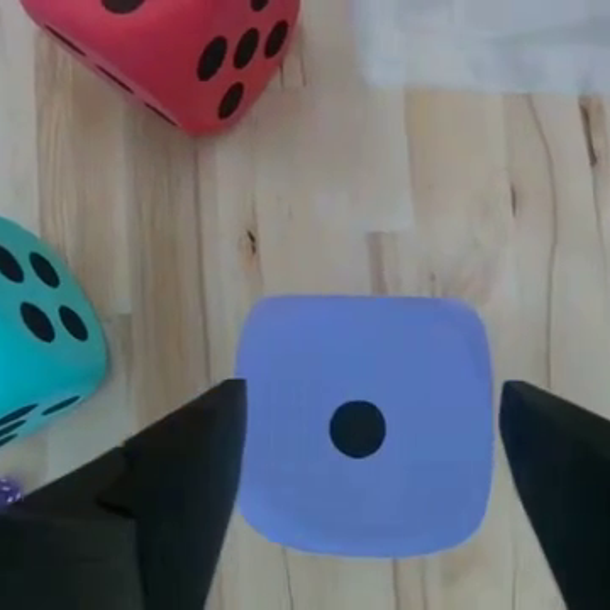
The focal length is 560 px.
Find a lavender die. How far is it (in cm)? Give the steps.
Location: (363, 422)
Edge pixels: (366, 299), (366, 554)
Apparent span = 554 - 299 = 255 px
True span ≈ 7.6 cm
Distance = focal length × true span / apparent span = 560 × 7.6 / 255 = 16.7 cm
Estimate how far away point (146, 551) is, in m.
0.063
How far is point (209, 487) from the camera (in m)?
0.083
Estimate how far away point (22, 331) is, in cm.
19.1
